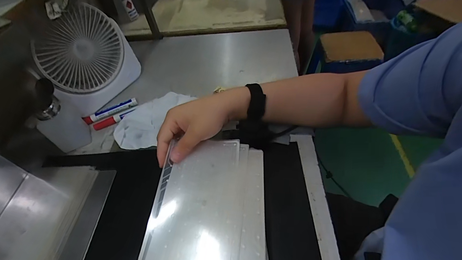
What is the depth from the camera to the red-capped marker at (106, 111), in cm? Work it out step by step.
Edges: (84, 121), (136, 101)
Real size parallel to the image plane ~ 12.1 cm
Size in pixels = sqrt((136 - 84)**2 + (121 - 101)**2) = 56 px
Focal length ~ 220 px
Distance from the camera = focal length * real size / size in pixels = 220 * 12.1 / 56 = 47.5 cm
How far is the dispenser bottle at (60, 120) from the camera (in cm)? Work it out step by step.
Edges: (36, 82), (91, 141)
Real size parallel to the image plane ~ 14.8 cm
Size in pixels = sqrt((91 - 36)**2 + (141 - 82)**2) = 81 px
Distance from the camera = focal length * real size / size in pixels = 220 * 14.8 / 81 = 40.2 cm
